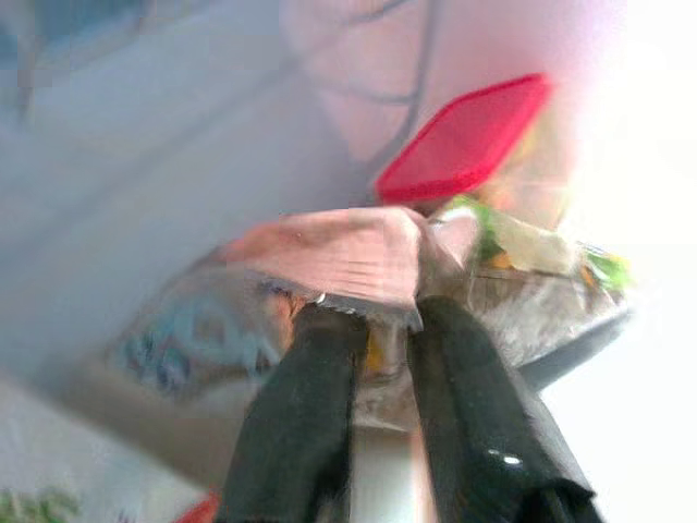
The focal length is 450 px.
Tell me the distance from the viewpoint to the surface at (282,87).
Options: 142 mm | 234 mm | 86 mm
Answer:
234 mm
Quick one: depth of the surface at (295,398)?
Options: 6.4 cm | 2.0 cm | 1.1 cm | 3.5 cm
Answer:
6.4 cm
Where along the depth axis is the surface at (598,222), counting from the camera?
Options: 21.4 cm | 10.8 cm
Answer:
21.4 cm
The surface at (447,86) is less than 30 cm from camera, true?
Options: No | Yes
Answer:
Yes
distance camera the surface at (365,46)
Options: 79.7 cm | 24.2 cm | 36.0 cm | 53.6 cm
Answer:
24.2 cm
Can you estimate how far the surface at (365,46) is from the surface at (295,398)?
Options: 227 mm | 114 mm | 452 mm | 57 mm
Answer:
227 mm
